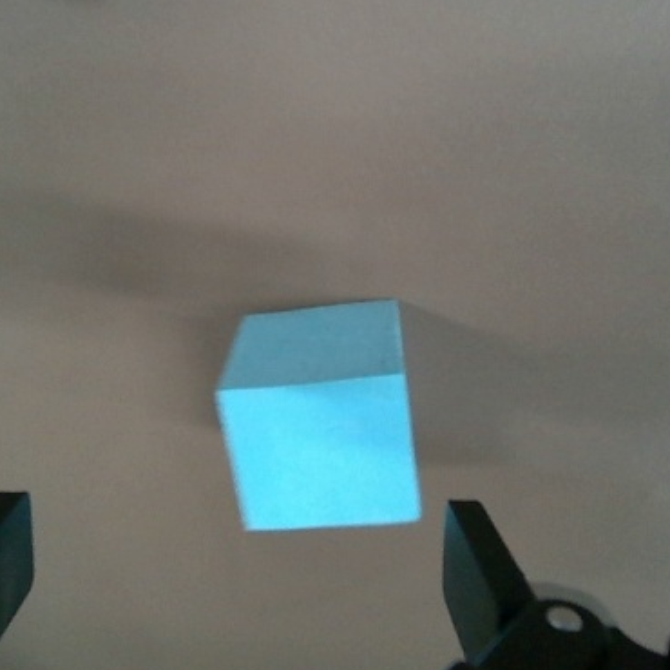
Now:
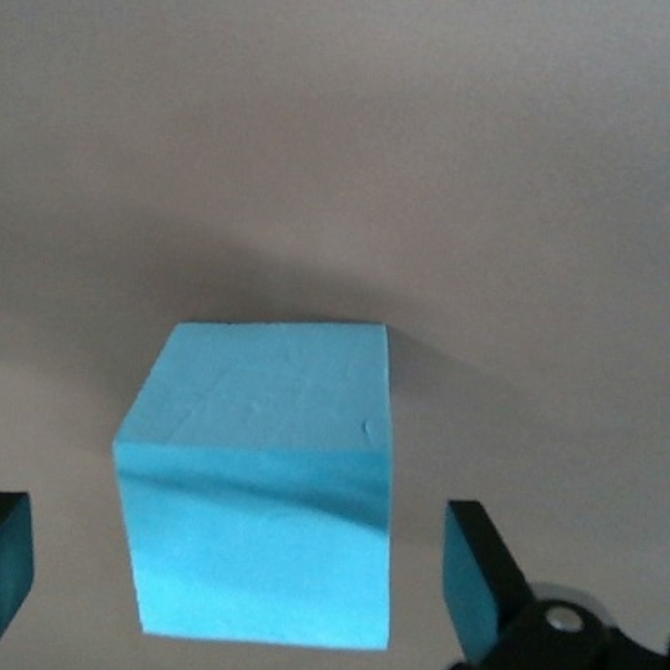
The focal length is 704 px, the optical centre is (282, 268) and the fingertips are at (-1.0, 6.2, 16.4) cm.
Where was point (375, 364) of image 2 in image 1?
[390, 325]
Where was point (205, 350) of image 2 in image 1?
[269, 329]
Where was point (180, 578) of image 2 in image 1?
[272, 484]
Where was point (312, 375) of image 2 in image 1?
[346, 337]
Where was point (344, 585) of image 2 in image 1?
[387, 476]
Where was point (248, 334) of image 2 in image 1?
[299, 316]
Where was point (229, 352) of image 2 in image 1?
[286, 329]
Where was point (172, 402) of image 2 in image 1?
[253, 364]
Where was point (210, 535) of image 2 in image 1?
[291, 452]
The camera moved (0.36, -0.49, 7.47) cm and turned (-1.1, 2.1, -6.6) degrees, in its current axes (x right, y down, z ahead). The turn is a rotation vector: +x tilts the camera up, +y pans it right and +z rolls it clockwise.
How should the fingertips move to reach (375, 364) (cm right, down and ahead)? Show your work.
Same point in image 1: (390, 325)
Lens distortion: small
Corrected for the turn = (390, 325) rotated by (1.1, -2.1, 6.6) degrees = (357, 322)
Disparity in y = 322 - 364 = -42 px
Pixels from centre = 322 - 268 = 54 px
Depth = (focal length * move down - pixels from centre * move ahead) / disparity = (704 * (-0.49) - 54 * 7.47) / (-42) = (-344.96 - 403.38) / (-42) = -748.34 / (-42) = 17.8 cm
Right of the camera = (x - centre x) * depth / focal length = (375 - 282) * 17.8 / 704 = 2.4 cm
Down from the camera = (y - centre y) * depth / focal length = (364 - 268) * 17.8 / 704 = 2.4 cm
From the fingertips = (right, down, depth) - fingertips = (2.4, 2.4, 17.8) - (-1.0, 6.2, 16.4) = (3.4, -3.8, 1.4) cm
Is that point where the fingertips would close? no
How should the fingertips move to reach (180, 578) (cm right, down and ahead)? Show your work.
Same point in image 1: (272, 484)
Lens distortion: small
Corrected for the turn = (272, 484) rotated by (1.1, -2.1, 6.6) degrees = (222, 466)
Disparity in y = 466 - 578 = -112 px
Pixels from centre = 466 - 268 = 198 px
Depth = (focal length * move down - pixels from centre * move ahead) / disparity = (704 * (-0.49) - 198 * 7.47) / (-112) = (-344.96 - 1479.06) / (-112) = -1824.02 / (-112) = 16.3 cm
Right of the camera = (x - centre x) * depth / focal length = (180 - 282) * 16.3 / 704 = -2.4 cm
Down from the camera = (y - centre y) * depth / focal length = (578 - 268) * 16.3 / 704 = 7.2 cm
From the fingertips = (right, down, depth) - fingertips = (-2.4, 7.2, 16.3) - (-1.0, 6.2, 16.4) = (-1.4, 1.0, -0.1) cm
Is that point where the fingertips would close? yes
